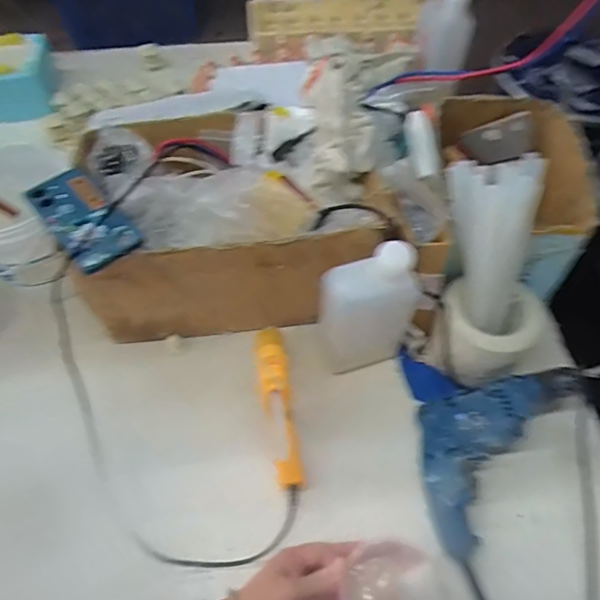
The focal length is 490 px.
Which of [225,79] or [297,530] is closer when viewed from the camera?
[297,530]

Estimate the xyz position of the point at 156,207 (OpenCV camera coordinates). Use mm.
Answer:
(-169, -109, 583)

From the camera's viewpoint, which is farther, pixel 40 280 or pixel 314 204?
pixel 40 280

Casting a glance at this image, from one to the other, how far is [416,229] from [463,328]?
13.9cm

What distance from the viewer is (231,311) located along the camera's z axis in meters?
0.661

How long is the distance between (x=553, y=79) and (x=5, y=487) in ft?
3.753

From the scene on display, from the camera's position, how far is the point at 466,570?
1.743 ft

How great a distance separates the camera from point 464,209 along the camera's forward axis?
1.703 ft

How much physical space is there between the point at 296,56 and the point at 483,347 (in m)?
0.716

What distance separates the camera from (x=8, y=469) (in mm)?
679

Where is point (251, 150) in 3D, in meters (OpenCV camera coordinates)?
(-0.067, -0.207, 0.680)

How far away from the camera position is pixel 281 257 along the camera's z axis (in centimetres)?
57.1

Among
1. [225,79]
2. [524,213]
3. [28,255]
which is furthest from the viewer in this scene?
[225,79]

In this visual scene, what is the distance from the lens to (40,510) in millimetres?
668

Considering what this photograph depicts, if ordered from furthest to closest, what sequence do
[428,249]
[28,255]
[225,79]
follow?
[225,79]
[28,255]
[428,249]

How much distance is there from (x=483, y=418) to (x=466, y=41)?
2.397 ft

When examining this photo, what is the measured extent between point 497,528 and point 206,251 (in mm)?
469

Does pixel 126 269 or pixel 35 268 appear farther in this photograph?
pixel 35 268

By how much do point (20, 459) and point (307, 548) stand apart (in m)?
0.431

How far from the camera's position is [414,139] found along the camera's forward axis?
68.2cm

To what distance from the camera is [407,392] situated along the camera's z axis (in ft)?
2.195

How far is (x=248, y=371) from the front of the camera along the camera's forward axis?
662 mm

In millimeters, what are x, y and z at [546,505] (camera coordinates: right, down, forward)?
(297, 248, 596)
